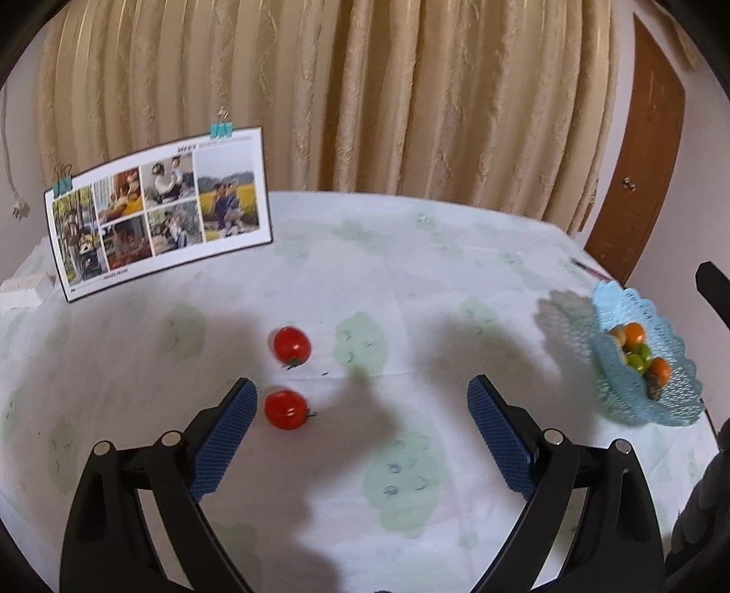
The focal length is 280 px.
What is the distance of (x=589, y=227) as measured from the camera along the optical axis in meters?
1.15

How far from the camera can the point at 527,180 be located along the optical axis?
84.6 cm

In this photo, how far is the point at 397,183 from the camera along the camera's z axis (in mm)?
713

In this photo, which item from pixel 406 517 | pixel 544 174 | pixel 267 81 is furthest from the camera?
pixel 544 174

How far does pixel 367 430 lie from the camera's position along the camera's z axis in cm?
16.7

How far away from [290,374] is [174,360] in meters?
0.10

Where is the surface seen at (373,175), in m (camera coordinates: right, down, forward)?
(0.031, -0.341, 0.714)

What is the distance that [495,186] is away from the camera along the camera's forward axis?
88.1 centimetres

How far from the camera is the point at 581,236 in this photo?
1180 mm

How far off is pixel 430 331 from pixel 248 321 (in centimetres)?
15.8

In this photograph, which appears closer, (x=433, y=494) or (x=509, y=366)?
(x=433, y=494)

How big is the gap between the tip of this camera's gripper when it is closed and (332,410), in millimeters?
62

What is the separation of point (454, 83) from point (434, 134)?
0.749ft

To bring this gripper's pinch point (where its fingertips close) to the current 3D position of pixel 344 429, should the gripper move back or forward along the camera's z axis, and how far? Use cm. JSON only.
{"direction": "forward", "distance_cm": 3.5}

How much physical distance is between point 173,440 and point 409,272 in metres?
0.28

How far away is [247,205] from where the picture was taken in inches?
11.49

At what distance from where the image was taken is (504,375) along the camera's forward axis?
0.682ft

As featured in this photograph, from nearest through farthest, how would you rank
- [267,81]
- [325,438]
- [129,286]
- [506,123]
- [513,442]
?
[513,442] < [325,438] < [129,286] < [267,81] < [506,123]

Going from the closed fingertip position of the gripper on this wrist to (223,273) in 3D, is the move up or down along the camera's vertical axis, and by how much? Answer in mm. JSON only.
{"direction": "up", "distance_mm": 64}

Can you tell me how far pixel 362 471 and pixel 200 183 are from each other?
0.31 meters

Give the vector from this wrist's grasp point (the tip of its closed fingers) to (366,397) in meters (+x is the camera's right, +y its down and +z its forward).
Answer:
(0.003, 0.032, 0.055)

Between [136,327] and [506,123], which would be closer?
[136,327]

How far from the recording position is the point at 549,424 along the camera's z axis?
170 mm

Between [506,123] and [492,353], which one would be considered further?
[506,123]

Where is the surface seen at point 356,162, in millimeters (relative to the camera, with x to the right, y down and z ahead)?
(-15, -387, 720)

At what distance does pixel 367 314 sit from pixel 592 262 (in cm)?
49.4

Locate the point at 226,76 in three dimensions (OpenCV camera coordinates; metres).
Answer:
(-0.343, -0.567, 0.476)
